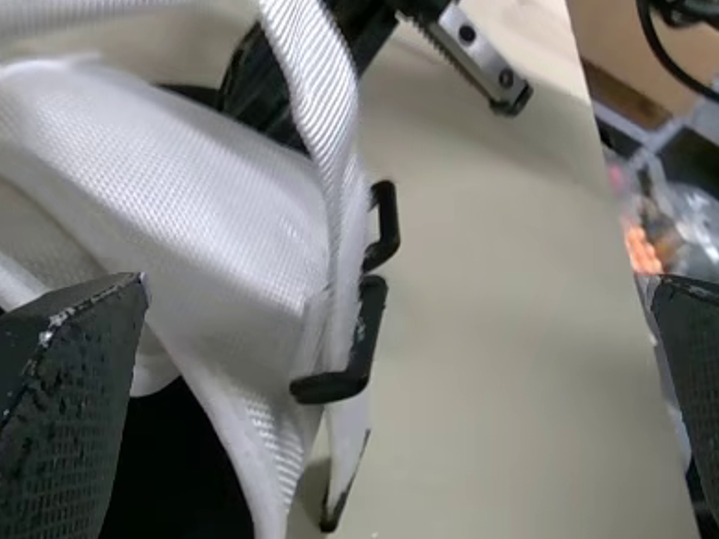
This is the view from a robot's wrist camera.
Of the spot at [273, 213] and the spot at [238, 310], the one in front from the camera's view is the spot at [238, 310].
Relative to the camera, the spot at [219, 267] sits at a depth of 13 centimeters.
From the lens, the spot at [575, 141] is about 38 centimeters away.
